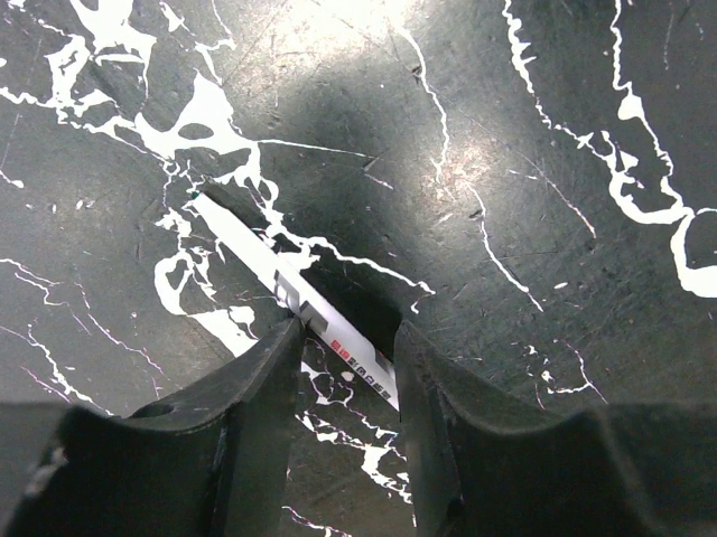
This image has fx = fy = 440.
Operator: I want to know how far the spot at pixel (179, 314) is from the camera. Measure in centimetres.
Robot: 14.6
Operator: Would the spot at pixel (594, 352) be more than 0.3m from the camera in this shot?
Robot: No
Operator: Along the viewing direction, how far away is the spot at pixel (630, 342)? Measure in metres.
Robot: 0.156
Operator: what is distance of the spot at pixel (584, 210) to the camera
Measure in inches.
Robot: 5.4
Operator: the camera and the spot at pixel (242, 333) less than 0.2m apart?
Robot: Yes
